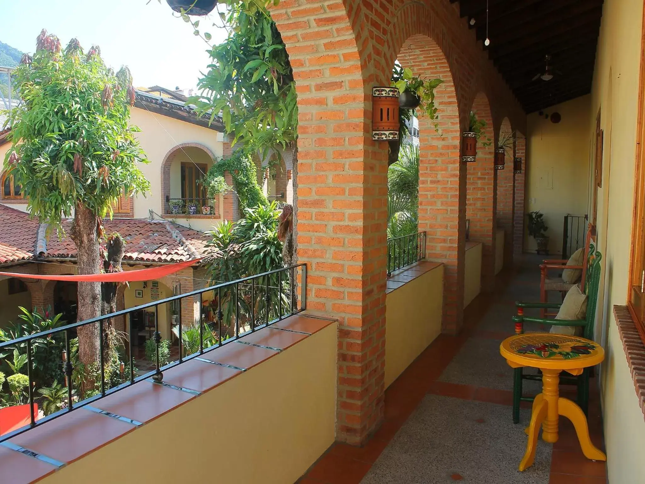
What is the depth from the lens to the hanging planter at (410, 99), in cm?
380.3
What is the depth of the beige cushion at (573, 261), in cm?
543.4
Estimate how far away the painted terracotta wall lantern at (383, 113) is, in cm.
303.9
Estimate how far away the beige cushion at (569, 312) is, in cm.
347.5
